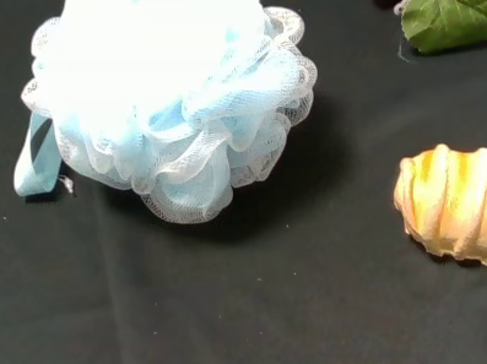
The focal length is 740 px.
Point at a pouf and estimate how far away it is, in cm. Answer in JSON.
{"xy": [169, 88], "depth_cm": 36.0}
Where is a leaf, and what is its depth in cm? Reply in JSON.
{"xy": [464, 6], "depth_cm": 46.4}
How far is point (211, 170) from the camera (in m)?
0.381
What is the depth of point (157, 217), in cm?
43.3
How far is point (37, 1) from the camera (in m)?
0.527
